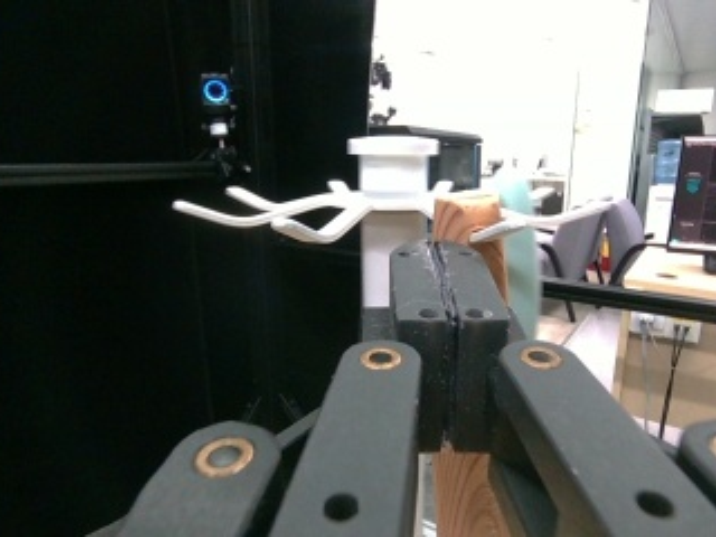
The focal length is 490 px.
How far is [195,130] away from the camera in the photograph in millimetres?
1289

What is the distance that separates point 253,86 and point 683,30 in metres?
4.479

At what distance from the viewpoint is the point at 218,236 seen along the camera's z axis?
1.372 metres

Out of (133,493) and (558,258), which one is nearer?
(133,493)

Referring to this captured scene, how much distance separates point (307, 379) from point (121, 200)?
0.745m

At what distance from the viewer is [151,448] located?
1310 mm

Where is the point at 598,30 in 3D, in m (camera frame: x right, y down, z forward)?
(2.148, -2.130, 4.128)

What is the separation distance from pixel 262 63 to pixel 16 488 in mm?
1134

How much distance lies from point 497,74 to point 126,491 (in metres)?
4.580

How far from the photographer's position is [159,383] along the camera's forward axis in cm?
130.2

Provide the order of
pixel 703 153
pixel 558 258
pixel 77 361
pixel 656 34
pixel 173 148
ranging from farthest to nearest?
pixel 656 34 → pixel 558 258 → pixel 703 153 → pixel 173 148 → pixel 77 361

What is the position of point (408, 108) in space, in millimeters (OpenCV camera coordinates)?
(483, -1502, 4535)

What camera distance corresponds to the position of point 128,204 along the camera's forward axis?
1.173m

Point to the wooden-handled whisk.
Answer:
(470, 224)

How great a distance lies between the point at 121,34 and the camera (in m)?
1.131

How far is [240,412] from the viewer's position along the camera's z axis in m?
1.519

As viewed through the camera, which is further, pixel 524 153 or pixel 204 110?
pixel 524 153

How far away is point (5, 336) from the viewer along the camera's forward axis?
3.353 ft
